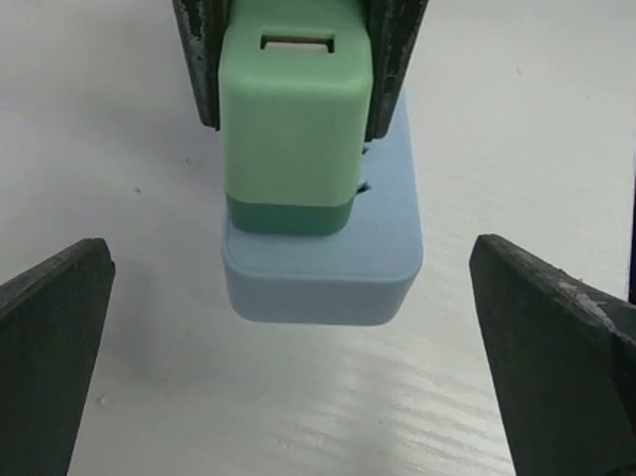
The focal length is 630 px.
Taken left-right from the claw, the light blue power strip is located 0.4 in right.
